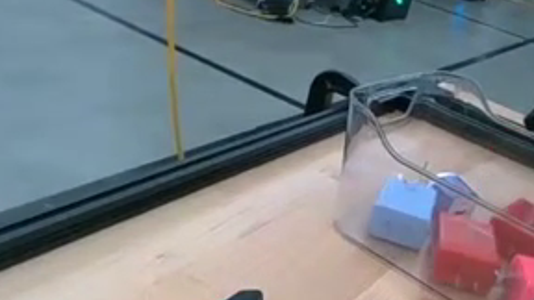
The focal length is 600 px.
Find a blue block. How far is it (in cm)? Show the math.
Position in the image: (405, 208)
Edge pixels: (374, 206), (430, 218)
Apparent size = √((430 - 374)² + (218 - 206)²) = 57 px
True size ≈ 4.2 cm
Depth = focal length · true size / apparent size = 600 · 4.2 / 57 = 44.2 cm
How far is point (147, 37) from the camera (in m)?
3.382
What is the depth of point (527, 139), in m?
0.699
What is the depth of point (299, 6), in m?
4.826
